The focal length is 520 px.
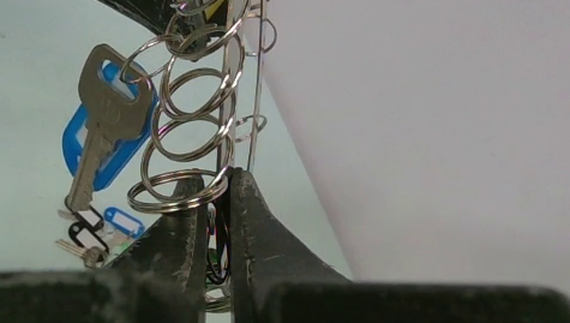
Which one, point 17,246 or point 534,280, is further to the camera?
point 534,280

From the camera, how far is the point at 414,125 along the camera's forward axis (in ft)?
2.422

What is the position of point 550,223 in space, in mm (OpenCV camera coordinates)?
(296, 68, 625)

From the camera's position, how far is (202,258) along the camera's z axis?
0.087m

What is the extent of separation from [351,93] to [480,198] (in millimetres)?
246

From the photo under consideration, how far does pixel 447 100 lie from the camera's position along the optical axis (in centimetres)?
70.9

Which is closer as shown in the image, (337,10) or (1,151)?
(1,151)

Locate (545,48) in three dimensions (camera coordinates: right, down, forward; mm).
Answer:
(303, -134, 633)

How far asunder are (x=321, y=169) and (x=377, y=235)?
13.9cm

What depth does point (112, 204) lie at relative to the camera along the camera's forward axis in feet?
1.805

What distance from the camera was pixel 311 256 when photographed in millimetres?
89

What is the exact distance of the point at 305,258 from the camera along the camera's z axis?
0.088m

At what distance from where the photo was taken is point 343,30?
82.5 centimetres

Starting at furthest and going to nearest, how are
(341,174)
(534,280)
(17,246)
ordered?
1. (341,174)
2. (534,280)
3. (17,246)

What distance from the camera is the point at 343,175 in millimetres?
812

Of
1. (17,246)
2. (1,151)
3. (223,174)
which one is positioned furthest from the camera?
(1,151)

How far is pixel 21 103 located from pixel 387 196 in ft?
1.641

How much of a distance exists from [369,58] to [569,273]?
0.378m

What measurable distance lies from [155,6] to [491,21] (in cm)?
56.7

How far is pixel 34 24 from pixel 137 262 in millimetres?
633

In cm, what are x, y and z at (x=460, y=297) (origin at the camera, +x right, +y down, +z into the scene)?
(1.2, 0.9, 3.7)

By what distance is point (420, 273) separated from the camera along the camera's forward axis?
28.43 inches
